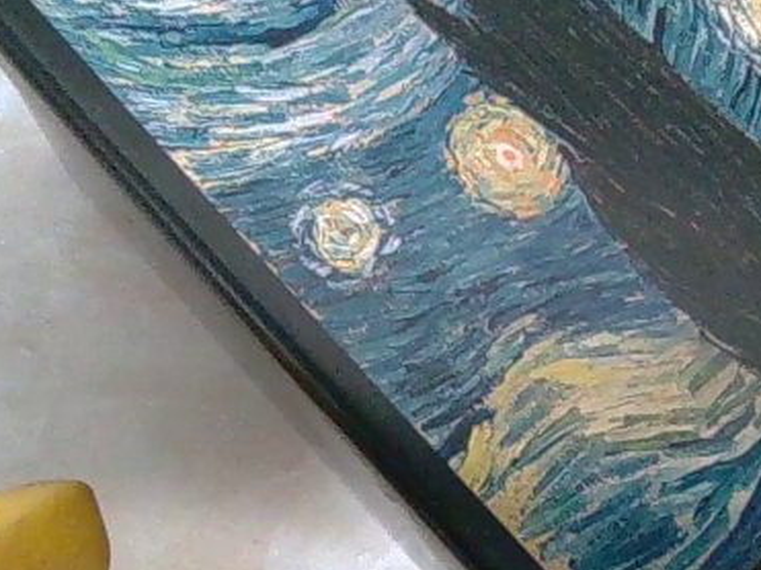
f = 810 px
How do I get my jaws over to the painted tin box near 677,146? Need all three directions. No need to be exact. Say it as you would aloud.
right: two centimetres, up: three centimetres and forward: three centimetres
